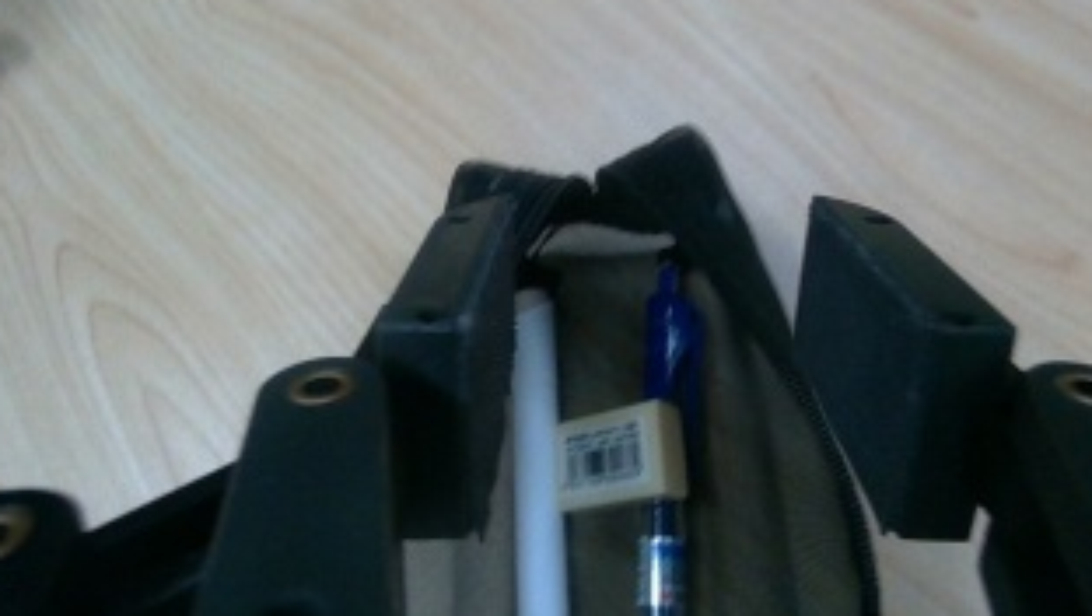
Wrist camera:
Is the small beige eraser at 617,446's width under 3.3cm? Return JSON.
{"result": true}
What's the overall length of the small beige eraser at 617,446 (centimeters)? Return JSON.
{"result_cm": 3.2}
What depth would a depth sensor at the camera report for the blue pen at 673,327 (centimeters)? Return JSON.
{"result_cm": 21.4}
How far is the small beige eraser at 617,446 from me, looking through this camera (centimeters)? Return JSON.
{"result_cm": 19.1}
